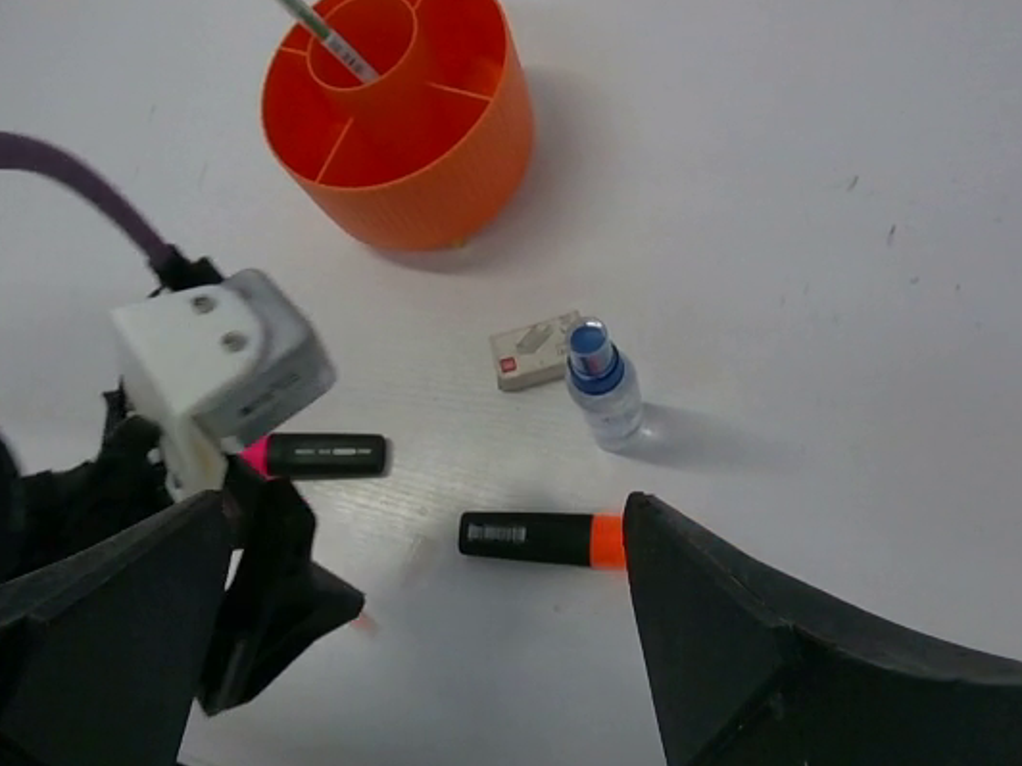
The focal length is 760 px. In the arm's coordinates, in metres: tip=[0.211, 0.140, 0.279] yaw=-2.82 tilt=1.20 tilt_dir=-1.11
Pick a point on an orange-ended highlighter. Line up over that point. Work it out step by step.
Orange-ended highlighter: pixel (586, 540)
Where the gripper would land: (611, 599)
Error right in the picture ≈ -0.009 m
Error up in the picture ≈ 0.028 m
Picture right, in the arm's axes = (cos(yaw), sin(yaw)) = (cos(-2.82), sin(-2.82)) = (-0.949, -0.316)
Picture up, in the arm's axes = (-sin(yaw), cos(yaw)) = (0.316, -0.949)
Move = error right * picture right + error up * picture up = -0.009 * (-0.949, -0.316) + 0.028 * (0.316, -0.949) = (0.017, -0.024) m
Target = tip + move = (0.211, 0.140) + (0.017, -0.024) = (0.228, 0.116) m
Distance to move = sqrt(0.017^2 + (-0.024)^2) = 0.029 m
Lined up before moving (within 0.02 m)? 0.029 >= 0.02, so no
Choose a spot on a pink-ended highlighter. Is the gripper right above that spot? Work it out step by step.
Pink-ended highlighter: pixel (296, 457)
Where the gripper would land: (611, 599)
Error right in the picture ≈ -0.179 m
Error up in the picture ≈ 0.084 m
Picture right, in the arm's axes = (cos(yaw), sin(yaw)) = (cos(-2.82), sin(-2.82)) = (-0.949, -0.316)
Picture up, in the arm's axes = (-sin(yaw), cos(yaw)) = (0.316, -0.949)
Move = error right * picture right + error up * picture up = -0.179 * (-0.949, -0.316) + 0.084 * (0.316, -0.949) = (0.196, -0.023) m
Target = tip + move = (0.211, 0.140) + (0.196, -0.023) = (0.407, 0.117) m
Distance to move = sqrt(0.196^2 + (-0.023)^2) = 0.197 m
Lined up (within 0.02 m)? 0.197 >= 0.02, so no
